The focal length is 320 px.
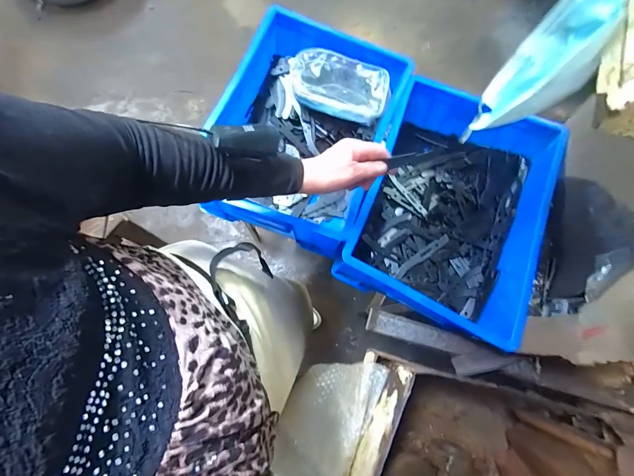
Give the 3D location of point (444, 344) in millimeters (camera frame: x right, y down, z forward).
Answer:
(213, 178, 536)

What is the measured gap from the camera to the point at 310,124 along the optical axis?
674mm

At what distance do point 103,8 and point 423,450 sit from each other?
2163mm

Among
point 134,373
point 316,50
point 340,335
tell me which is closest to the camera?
point 134,373

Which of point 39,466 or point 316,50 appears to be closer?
point 39,466

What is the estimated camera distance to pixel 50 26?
1538 millimetres

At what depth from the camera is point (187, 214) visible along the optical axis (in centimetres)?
129.2

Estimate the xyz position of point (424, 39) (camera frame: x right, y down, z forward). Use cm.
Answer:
(58.0, -107.1, 172.2)

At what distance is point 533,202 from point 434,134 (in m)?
0.238

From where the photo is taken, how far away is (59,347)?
5.36 inches

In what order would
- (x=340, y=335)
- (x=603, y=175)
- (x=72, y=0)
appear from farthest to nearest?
1. (x=72, y=0)
2. (x=340, y=335)
3. (x=603, y=175)

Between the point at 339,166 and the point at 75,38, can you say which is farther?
the point at 75,38

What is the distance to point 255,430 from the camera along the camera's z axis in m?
0.214

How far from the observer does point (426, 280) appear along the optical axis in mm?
597

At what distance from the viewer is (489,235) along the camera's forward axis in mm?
616

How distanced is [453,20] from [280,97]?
58.90 inches

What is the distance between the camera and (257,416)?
21.0cm

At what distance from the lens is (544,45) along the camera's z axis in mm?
355

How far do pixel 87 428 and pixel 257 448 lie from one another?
0.333ft

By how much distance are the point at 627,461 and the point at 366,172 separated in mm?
425

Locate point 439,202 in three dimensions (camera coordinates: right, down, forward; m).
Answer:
(0.238, -0.068, 0.623)

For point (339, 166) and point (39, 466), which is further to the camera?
point (339, 166)

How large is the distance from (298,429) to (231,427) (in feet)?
1.339
